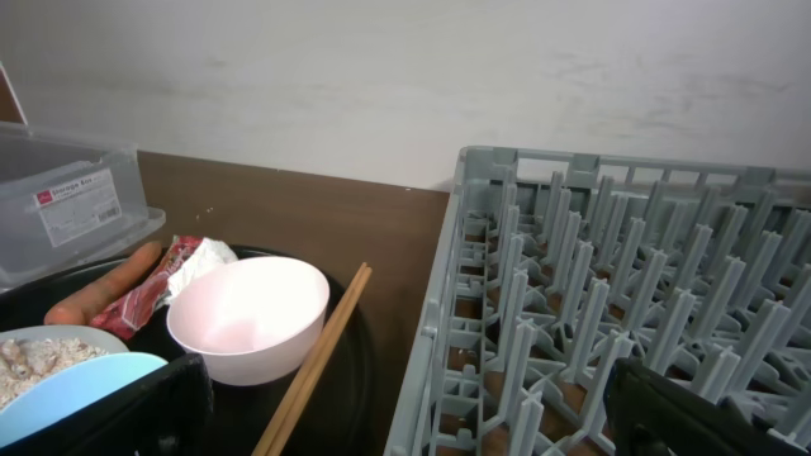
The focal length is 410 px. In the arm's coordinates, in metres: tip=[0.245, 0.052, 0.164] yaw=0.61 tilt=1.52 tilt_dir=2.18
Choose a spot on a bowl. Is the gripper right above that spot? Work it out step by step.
Bowl: at (246, 312)
Where the gripper would land: below the picture
Offset right in the picture: about -0.137 m
Offset up in the picture: about 0.218 m
Picture right, in the arm's axes = (cos(yaw), sin(yaw)) = (cos(0.61), sin(0.61)) = (0.820, 0.573)
Picture up, in the arm's axes = (-sin(yaw), cos(yaw)) = (-0.573, 0.820)
Move = offset right * picture right + offset up * picture up = -0.137 * (0.820, 0.573) + 0.218 * (-0.573, 0.820) = (-0.237, 0.100) m
New position = tip + move = (0.245, 0.052) + (-0.237, 0.100) = (0.008, 0.152) m
Distance to move = sqrt((-0.237)^2 + 0.100^2) = 0.257 m
Lined up (within 0.02 m)? 0.257 >= 0.02, so no
